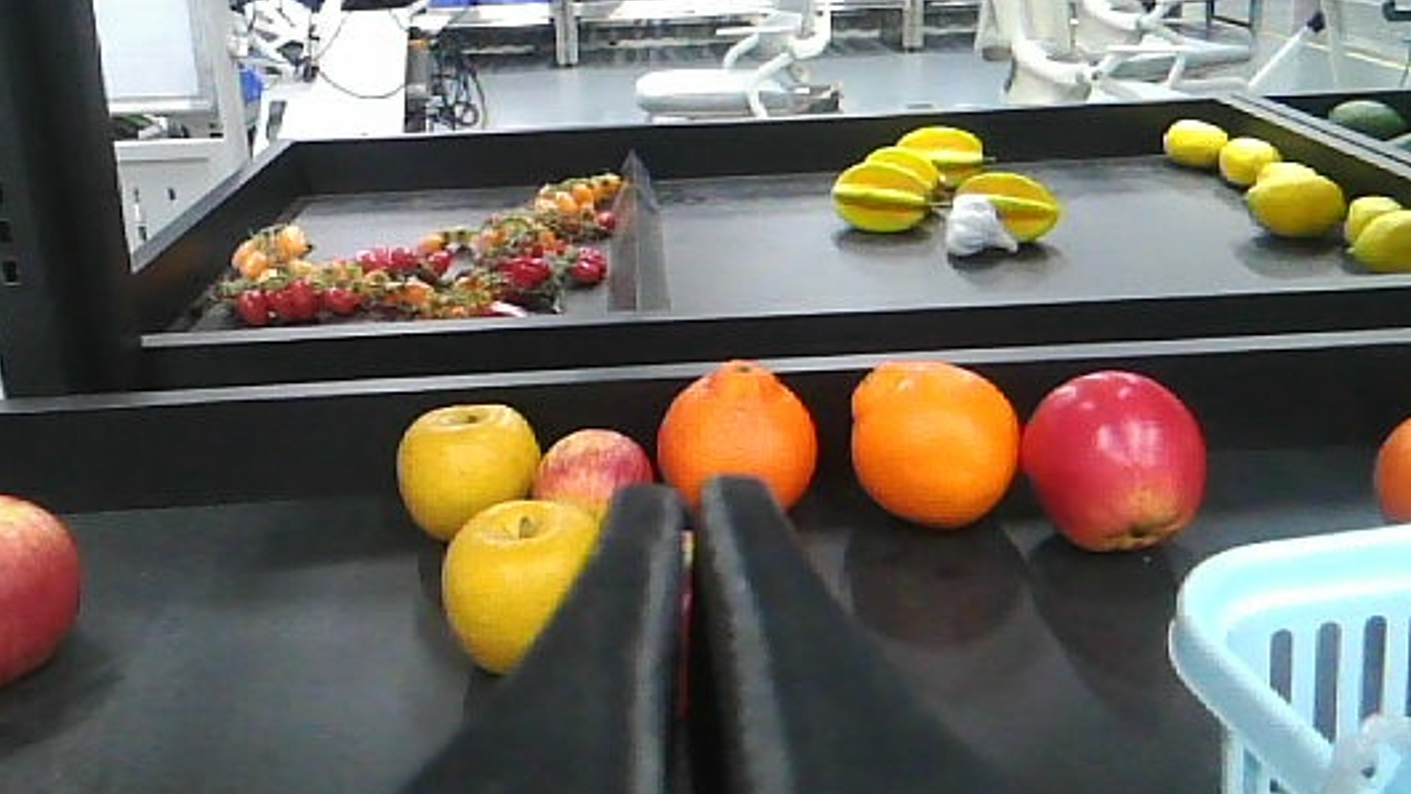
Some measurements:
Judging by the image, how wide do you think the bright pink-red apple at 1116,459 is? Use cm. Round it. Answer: 9 centimeters
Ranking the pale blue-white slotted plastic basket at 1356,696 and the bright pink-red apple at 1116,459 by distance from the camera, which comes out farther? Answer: the bright pink-red apple
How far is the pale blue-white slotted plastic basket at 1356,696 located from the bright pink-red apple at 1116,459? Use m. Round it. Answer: 0.26 meters
